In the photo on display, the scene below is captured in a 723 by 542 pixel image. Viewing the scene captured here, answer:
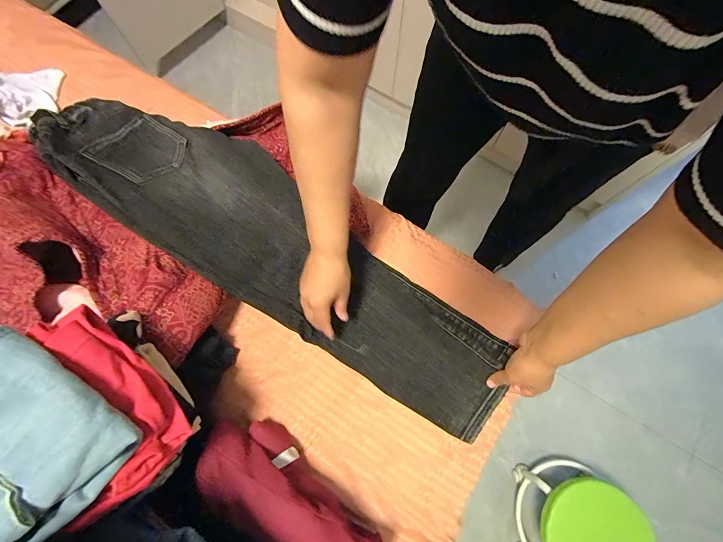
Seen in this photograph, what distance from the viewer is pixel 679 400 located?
1111 mm

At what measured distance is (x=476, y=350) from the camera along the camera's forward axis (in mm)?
534

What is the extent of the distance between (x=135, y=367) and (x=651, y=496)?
1.334 metres

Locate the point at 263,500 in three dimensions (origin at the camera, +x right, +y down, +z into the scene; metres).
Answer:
(-0.127, 0.298, 0.429)

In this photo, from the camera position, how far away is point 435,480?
1.660ft

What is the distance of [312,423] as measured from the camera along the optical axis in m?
0.538

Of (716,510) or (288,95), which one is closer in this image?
(288,95)

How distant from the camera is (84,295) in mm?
503

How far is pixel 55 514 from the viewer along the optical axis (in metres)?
0.298

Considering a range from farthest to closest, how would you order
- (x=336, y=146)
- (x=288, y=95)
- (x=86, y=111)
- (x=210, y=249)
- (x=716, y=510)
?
(x=716, y=510) > (x=86, y=111) > (x=210, y=249) > (x=336, y=146) > (x=288, y=95)

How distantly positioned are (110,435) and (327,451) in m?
0.304

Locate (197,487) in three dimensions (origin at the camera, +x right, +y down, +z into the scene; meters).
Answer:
(-0.209, 0.275, 0.421)

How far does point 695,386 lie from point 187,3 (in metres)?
2.295

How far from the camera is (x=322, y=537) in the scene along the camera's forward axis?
16.07 inches

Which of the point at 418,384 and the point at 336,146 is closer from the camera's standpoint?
the point at 336,146

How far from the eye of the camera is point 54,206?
56.1 centimetres

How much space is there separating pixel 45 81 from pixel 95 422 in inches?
31.84

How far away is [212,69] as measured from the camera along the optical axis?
4.563ft

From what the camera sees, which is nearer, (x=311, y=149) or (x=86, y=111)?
(x=311, y=149)

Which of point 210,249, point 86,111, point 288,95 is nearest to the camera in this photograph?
point 288,95

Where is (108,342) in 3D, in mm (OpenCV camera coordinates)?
(-280, 80, 366)

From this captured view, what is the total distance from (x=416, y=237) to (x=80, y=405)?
512 millimetres

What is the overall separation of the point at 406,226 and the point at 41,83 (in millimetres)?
842
